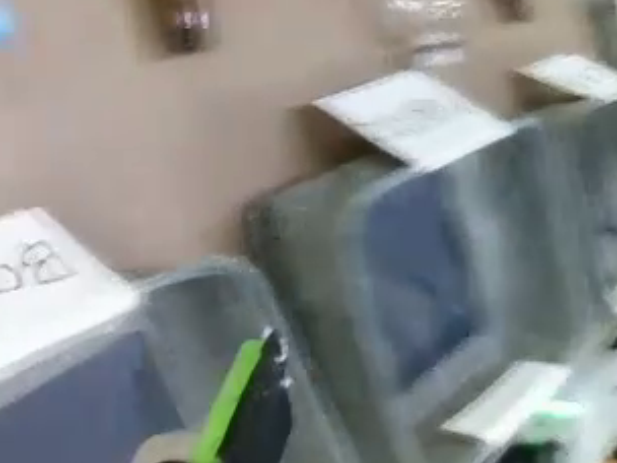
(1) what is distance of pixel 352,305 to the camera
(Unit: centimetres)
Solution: 45.0 centimetres
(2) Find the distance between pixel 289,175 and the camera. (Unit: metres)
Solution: 0.549 metres
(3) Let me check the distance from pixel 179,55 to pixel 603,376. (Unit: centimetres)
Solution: 70.9 centimetres
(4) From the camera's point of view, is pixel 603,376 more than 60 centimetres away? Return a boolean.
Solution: true
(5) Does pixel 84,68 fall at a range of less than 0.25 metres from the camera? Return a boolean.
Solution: false
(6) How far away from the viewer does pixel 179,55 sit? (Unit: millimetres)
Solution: 486 millimetres
